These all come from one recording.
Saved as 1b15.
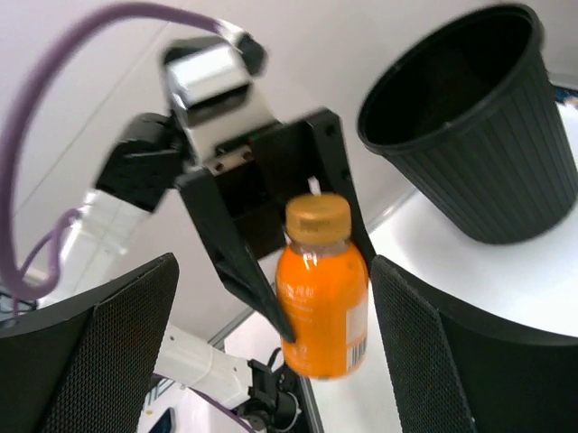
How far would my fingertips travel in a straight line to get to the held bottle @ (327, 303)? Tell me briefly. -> Looks like 73 mm.
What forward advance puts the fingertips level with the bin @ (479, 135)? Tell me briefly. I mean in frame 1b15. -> I'd say 234 mm.
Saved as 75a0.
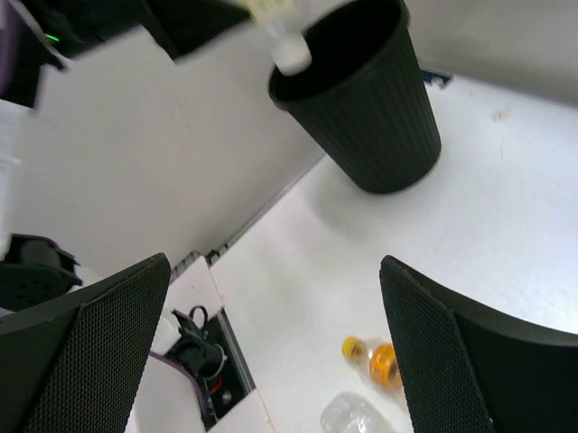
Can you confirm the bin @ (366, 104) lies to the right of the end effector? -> yes
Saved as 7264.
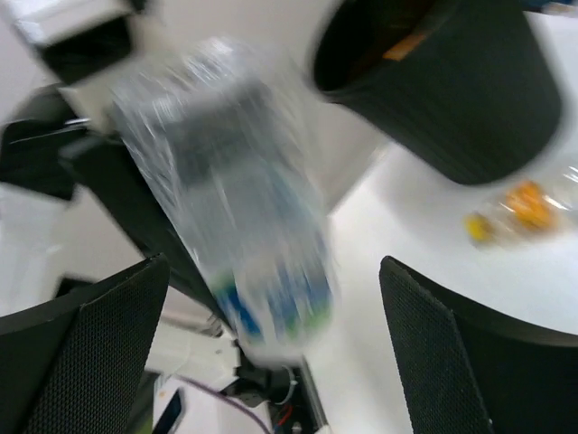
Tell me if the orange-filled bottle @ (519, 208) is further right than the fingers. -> yes
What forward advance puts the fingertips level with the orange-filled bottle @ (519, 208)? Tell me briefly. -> Roughly 206 mm.
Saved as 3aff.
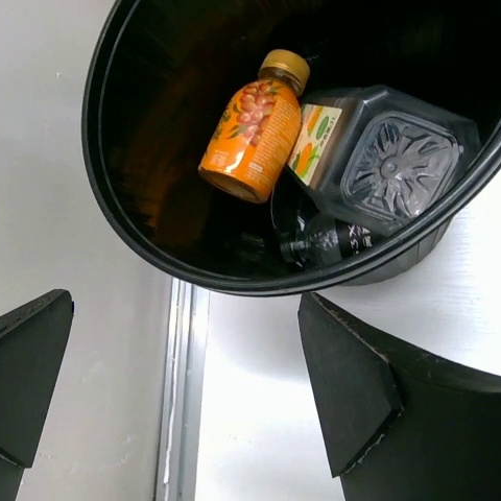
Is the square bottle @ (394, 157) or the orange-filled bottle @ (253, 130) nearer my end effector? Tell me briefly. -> The square bottle is nearest.
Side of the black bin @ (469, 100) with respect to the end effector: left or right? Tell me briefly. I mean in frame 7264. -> I'm going with right.
